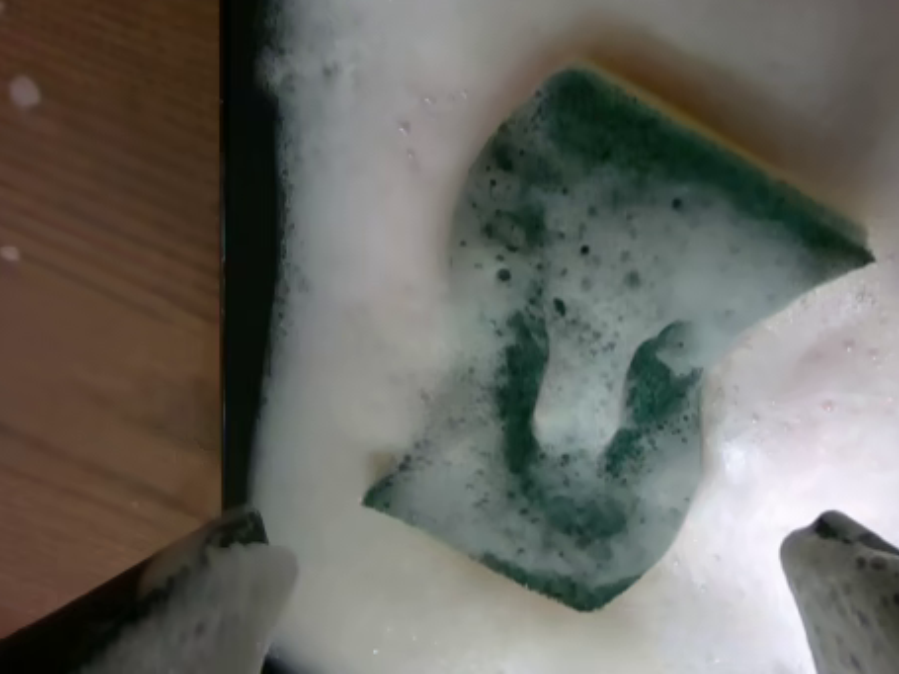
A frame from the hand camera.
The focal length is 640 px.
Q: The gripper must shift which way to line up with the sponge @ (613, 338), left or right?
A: right
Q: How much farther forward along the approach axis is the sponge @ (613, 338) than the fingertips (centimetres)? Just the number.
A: 5.1
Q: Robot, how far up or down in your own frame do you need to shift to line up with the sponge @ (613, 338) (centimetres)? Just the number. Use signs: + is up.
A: 0.8
